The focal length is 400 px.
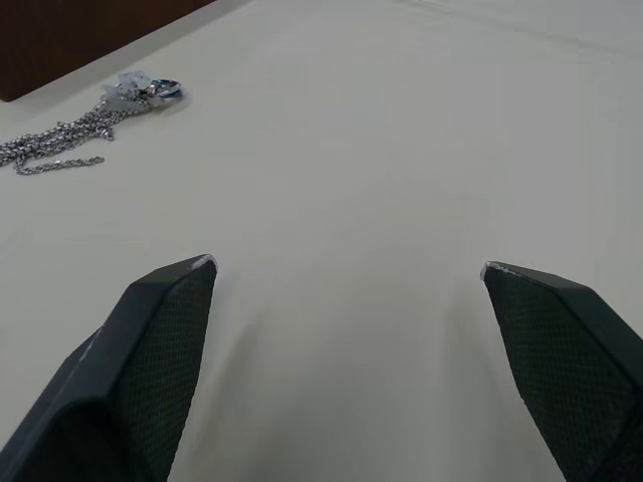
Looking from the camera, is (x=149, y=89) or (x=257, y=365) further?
(x=149, y=89)

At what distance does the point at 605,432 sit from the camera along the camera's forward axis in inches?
2.37

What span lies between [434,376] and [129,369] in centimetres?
7.4

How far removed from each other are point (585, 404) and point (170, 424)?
72 mm

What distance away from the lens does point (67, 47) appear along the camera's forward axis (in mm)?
201

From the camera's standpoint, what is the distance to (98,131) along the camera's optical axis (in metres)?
0.170

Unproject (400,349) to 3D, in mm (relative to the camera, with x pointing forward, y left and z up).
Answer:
(107, -22, -30)

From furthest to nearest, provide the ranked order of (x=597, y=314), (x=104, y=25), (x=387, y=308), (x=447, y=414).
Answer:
1. (x=104, y=25)
2. (x=387, y=308)
3. (x=447, y=414)
4. (x=597, y=314)

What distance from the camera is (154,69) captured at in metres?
0.209

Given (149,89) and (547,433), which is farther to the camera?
(149,89)

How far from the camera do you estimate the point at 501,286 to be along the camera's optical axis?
9.3cm

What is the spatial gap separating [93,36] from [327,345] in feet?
0.700

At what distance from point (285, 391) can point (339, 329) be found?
0.073ft

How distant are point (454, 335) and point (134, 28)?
0.243m

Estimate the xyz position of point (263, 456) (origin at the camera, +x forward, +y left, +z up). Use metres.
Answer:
(0.089, 0.013, -0.049)

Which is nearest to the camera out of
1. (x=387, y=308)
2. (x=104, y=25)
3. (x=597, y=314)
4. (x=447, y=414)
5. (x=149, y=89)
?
(x=597, y=314)

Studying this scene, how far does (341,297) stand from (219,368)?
4.0 centimetres

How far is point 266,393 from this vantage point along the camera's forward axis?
0.100 m

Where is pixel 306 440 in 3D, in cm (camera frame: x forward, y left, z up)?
(9.2, 0.3, -4.7)

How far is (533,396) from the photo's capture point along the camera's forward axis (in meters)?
0.078

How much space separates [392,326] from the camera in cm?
11.1

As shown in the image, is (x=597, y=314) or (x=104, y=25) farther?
(x=104, y=25)

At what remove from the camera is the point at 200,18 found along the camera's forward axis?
25.1 cm
